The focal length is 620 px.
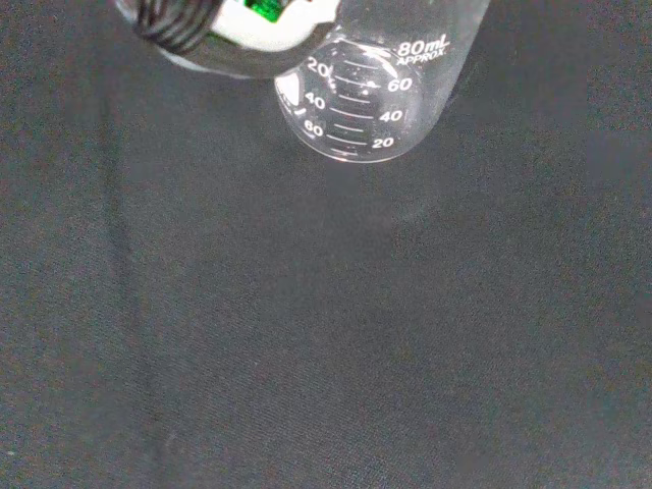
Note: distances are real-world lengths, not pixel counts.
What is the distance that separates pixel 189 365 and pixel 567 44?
0.637 ft

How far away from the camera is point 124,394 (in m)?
0.17

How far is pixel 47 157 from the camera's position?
0.19 m

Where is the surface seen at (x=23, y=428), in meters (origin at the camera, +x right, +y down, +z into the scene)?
(-0.080, 0.048, 0.164)

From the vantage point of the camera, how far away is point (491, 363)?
19.9 centimetres

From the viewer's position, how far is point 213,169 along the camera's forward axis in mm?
200

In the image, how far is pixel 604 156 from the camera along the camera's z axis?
0.24 metres

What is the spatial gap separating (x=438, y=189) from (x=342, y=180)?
34mm

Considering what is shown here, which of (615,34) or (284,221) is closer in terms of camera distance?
(284,221)

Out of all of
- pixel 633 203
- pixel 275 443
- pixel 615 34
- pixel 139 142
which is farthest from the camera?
pixel 615 34

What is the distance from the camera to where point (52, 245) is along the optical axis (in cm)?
18.1

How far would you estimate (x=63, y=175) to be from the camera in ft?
0.62

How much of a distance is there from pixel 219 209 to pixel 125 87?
0.168 ft

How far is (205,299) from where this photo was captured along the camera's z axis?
0.19m

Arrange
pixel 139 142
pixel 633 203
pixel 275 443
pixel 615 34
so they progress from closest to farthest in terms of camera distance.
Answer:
pixel 275 443 < pixel 139 142 < pixel 633 203 < pixel 615 34

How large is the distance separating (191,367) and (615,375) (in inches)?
5.42

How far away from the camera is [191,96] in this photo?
0.679ft

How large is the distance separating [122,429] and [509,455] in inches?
4.47

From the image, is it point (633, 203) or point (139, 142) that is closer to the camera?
point (139, 142)

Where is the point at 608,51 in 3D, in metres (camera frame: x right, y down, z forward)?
(0.115, -0.080, 0.258)

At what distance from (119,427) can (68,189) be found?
7.1 cm

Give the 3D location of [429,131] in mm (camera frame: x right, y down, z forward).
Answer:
(36, -41, 224)

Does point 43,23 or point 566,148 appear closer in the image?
point 43,23
